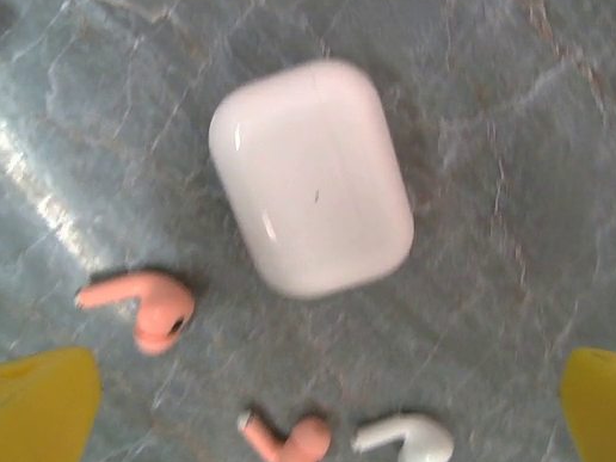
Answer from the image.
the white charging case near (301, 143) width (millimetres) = 44
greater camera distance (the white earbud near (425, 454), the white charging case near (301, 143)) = white earbud
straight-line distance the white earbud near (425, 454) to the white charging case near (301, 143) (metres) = 0.112
